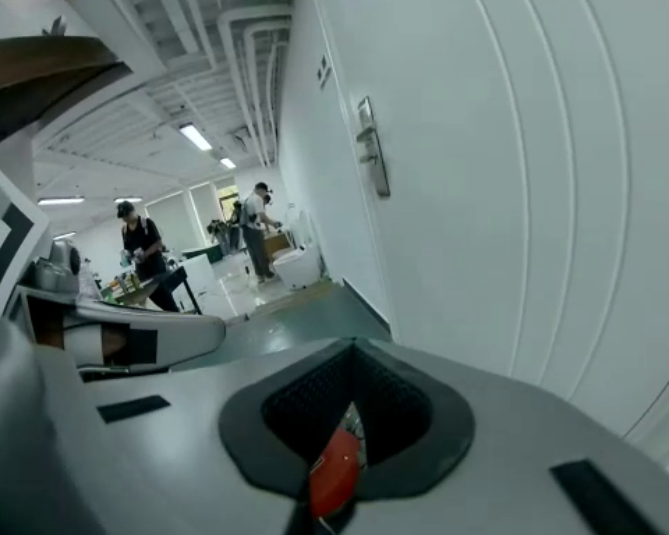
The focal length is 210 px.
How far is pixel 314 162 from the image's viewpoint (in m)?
1.588

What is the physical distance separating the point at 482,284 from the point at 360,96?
2.343 ft

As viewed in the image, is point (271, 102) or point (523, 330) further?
point (271, 102)

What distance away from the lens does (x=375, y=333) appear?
1.259m

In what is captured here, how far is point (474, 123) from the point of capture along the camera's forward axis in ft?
0.951

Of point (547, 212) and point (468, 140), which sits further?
point (468, 140)

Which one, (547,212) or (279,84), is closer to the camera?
(547,212)

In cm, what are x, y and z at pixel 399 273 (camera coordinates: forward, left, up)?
(83.0, -25.9, -2.9)

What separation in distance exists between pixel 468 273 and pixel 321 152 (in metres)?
1.240

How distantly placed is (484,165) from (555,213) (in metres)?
0.159

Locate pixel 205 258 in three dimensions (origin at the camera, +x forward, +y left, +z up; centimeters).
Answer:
(479.7, 310.7, 15.7)

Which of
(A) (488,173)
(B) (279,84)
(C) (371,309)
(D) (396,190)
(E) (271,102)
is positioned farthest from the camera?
(E) (271,102)

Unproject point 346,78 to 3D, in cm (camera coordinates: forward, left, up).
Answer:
(61.9, -2.8, 71.0)

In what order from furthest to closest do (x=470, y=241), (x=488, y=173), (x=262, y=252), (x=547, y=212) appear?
(x=262, y=252)
(x=470, y=241)
(x=488, y=173)
(x=547, y=212)

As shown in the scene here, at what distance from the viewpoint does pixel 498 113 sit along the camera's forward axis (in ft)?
0.782

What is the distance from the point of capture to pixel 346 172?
40.01 inches

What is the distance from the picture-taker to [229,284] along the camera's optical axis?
4.055m

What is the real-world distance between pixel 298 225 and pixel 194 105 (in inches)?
88.49

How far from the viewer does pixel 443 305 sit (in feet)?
2.008

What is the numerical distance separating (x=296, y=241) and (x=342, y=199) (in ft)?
7.619

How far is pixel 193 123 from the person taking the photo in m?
2.291

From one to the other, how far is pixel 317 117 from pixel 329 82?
35.9cm

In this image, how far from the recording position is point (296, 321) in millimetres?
1677
